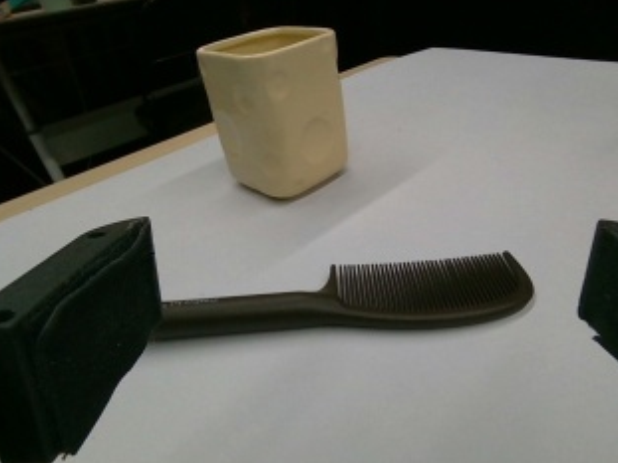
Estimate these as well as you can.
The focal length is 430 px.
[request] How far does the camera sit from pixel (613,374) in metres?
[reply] Roughly 0.171 meters
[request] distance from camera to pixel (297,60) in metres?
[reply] Roughly 0.285 meters
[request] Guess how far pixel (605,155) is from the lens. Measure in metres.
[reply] Roughly 0.324 meters
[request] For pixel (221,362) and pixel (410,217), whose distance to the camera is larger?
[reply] Pixel (410,217)
